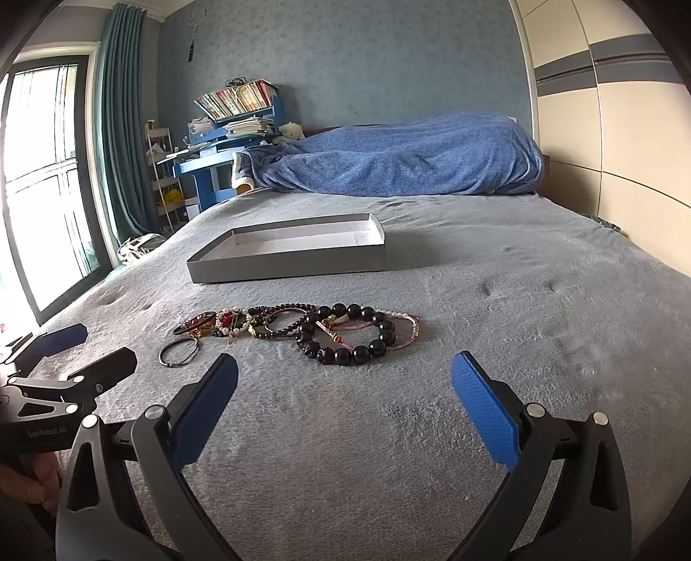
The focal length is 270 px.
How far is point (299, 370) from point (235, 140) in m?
1.531

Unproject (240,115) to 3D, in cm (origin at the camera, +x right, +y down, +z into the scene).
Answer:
(-72.4, -119.9, 152.1)

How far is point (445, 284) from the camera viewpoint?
0.307 m

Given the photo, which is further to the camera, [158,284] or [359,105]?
[359,105]

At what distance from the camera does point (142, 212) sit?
1641 mm

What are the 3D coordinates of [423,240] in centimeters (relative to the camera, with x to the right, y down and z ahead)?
(14.5, -7.7, 46.0)

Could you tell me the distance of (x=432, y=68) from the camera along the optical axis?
134.7 cm

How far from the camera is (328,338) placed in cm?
23.7

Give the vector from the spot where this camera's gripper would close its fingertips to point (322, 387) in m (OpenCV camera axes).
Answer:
(-0.016, 0.040, 0.054)

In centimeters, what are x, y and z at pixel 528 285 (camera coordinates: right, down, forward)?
(24.0, 0.3, 28.2)

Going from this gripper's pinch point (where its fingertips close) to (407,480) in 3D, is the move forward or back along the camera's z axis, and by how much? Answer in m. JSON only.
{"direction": "back", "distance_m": 0.020}

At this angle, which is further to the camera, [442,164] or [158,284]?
[442,164]

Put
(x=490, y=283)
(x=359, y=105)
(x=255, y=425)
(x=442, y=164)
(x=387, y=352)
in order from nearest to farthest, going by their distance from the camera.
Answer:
(x=255, y=425) → (x=387, y=352) → (x=490, y=283) → (x=442, y=164) → (x=359, y=105)

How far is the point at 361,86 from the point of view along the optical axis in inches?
59.19

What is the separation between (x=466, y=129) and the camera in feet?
3.099

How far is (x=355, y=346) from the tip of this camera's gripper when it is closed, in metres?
0.094

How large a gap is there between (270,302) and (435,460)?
9.66 inches

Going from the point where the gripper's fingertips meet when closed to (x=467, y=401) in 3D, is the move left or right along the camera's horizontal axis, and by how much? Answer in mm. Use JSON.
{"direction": "right", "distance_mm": 49}

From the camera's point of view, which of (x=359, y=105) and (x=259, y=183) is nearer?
(x=259, y=183)

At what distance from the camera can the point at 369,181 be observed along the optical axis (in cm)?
103.0

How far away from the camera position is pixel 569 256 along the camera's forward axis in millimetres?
343

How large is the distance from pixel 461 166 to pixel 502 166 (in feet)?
0.560

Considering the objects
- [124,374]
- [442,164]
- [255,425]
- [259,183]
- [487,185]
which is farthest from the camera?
[259,183]

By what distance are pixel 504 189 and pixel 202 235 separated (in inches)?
42.16

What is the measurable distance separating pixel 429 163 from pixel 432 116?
915 millimetres

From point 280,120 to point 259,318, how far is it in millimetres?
1848

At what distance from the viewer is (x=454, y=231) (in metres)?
0.491
